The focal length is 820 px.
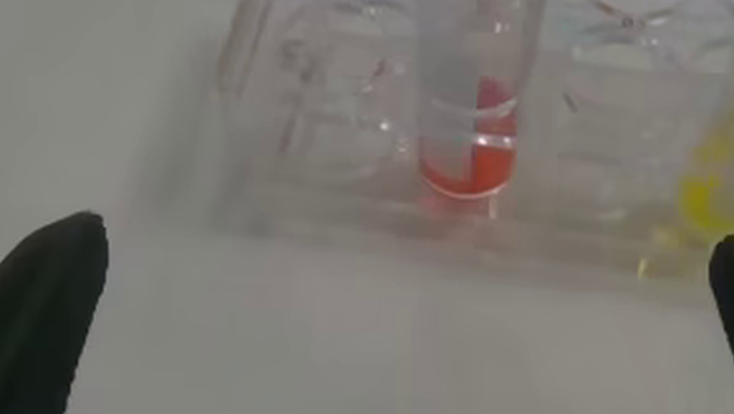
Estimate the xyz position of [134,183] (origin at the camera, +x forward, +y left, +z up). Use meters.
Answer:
(0.277, 0.079, 0.008)

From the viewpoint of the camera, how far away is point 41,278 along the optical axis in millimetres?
99

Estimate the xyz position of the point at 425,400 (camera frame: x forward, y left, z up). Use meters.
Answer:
(0.234, -0.017, -0.056)

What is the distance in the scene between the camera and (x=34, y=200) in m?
0.276

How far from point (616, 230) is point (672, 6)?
0.093 metres

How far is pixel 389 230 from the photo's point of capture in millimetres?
262

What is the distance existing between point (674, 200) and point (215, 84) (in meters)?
0.160

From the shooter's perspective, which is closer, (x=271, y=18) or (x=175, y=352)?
(x=175, y=352)

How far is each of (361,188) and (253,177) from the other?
37mm

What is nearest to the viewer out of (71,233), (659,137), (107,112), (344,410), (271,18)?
(71,233)

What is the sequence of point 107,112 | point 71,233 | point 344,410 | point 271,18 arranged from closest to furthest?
1. point 71,233
2. point 344,410
3. point 107,112
4. point 271,18

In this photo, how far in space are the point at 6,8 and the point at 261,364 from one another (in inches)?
7.24

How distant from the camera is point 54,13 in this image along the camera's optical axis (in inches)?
12.58

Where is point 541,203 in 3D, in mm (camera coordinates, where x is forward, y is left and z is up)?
(262, -55, 1)

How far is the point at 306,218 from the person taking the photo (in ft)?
0.874

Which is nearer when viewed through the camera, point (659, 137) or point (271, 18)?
point (659, 137)

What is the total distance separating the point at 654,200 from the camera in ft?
0.842

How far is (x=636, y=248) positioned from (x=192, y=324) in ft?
0.455

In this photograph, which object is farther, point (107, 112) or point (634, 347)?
point (107, 112)

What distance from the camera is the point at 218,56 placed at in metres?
0.305

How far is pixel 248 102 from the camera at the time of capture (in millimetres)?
292

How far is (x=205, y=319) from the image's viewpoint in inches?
9.83

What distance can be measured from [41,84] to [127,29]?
0.038 metres
